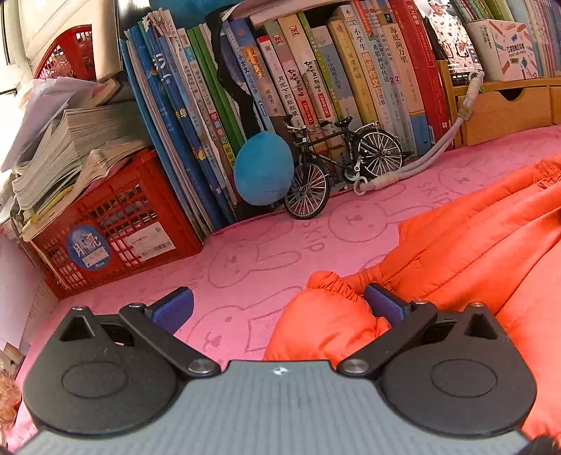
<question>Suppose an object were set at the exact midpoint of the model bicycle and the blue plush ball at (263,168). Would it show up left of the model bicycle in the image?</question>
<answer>Yes.</answer>
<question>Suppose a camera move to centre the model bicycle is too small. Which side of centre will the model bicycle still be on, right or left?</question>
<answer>Right.</answer>
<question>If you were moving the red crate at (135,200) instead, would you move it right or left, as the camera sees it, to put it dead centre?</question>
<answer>Right.</answer>
